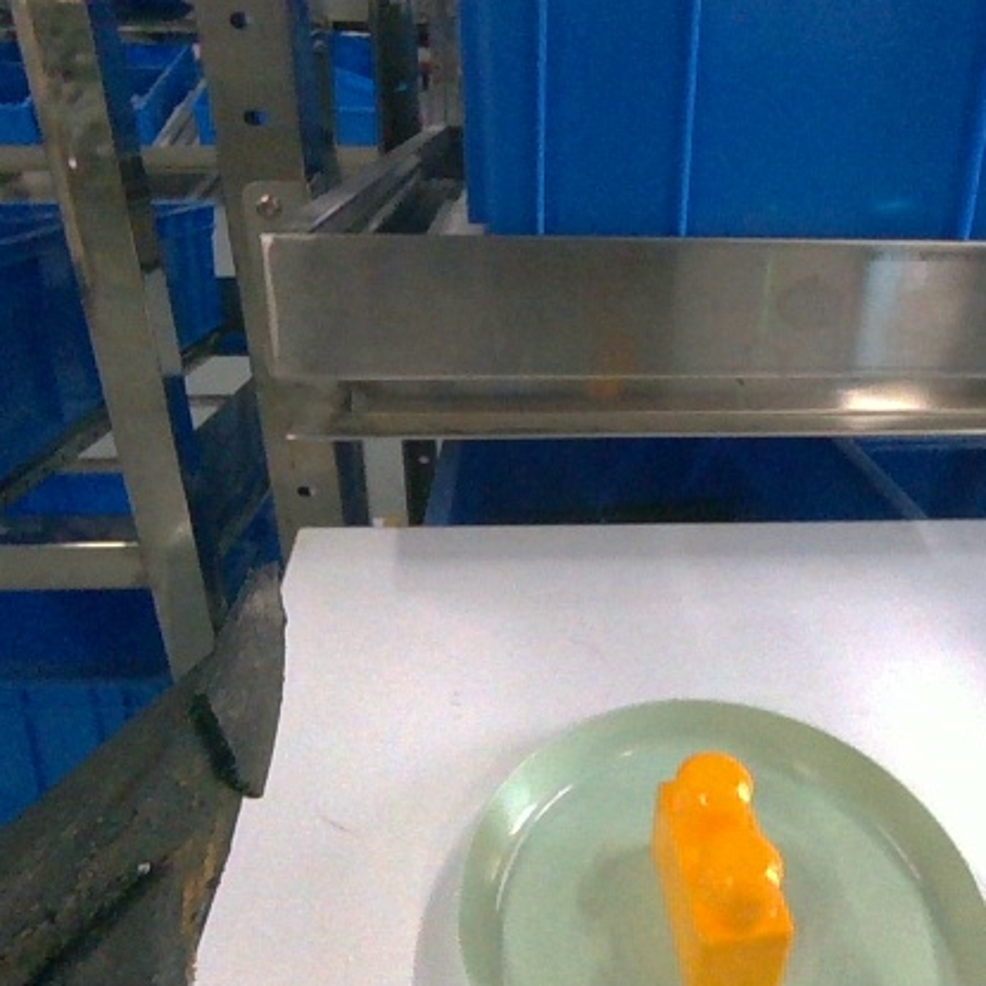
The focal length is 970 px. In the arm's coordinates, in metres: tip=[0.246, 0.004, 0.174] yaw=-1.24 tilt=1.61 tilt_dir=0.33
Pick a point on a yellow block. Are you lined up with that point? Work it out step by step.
Yellow block: pixel (723, 882)
Going straight down, the gripper lands: below the picture
Offset right in the picture ≈ 0.038 m
Offset up in the picture ≈ 0.123 m
Picture right, in the arm's axes = (cos(yaw), sin(yaw)) = (cos(-1.24), sin(-1.24)) = (0.325, -0.946)
Picture up, in the arm's axes = (-sin(yaw), cos(yaw)) = (0.946, 0.325)
Move = offset right × picture right + offset up × picture up = 0.038 × (0.325, -0.946) + 0.123 × (0.946, 0.325) = (0.129, 0.004) m
Goal = tip + move = (0.246, 0.004) + (0.129, 0.004) = (0.375, 0.008) m
Distance to move = √(0.129² + 0.004²) = 0.129 m
Lined up (within 0.02 m)? 0.129 ≥ 0.02, so no
